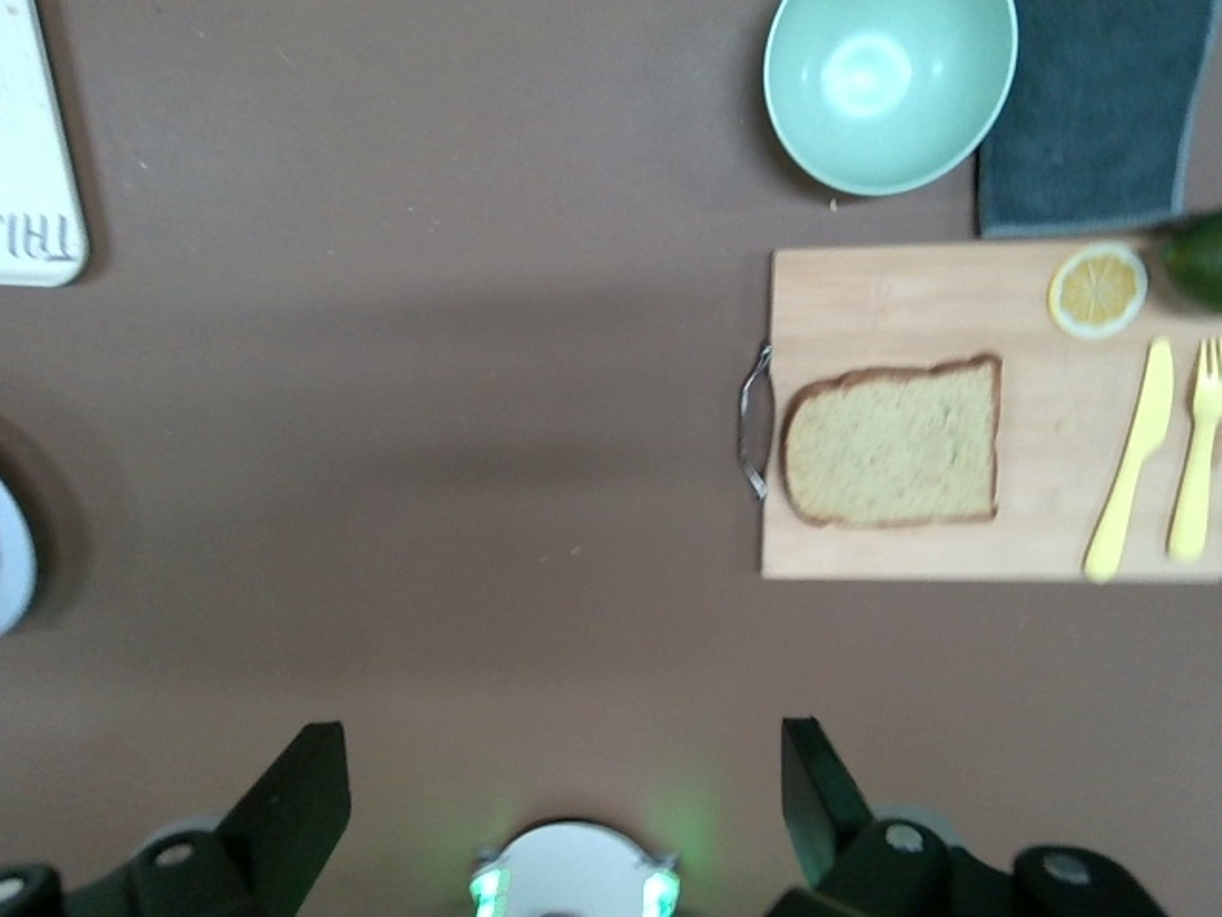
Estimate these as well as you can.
**Before I do anything, I need to know how wide the lemon slice located at <1096, 295> is. In cm, please.**
I'd put it at 6.0 cm.

